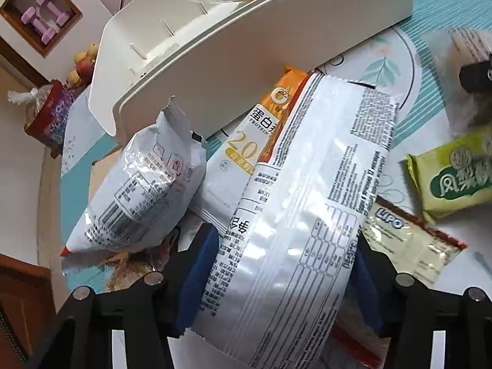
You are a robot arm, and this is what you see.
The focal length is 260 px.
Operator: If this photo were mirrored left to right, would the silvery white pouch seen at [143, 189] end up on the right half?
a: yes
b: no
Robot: a
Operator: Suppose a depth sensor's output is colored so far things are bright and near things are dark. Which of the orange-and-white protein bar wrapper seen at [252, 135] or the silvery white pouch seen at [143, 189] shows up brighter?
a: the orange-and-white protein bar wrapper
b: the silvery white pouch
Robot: a
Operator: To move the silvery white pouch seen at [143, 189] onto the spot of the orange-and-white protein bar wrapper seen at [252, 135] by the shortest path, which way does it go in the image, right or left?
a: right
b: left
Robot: a
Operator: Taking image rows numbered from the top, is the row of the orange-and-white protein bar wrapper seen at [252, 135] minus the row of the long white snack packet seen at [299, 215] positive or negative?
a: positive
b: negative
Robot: b
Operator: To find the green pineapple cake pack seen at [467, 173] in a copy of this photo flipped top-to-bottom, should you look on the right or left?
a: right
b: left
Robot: a
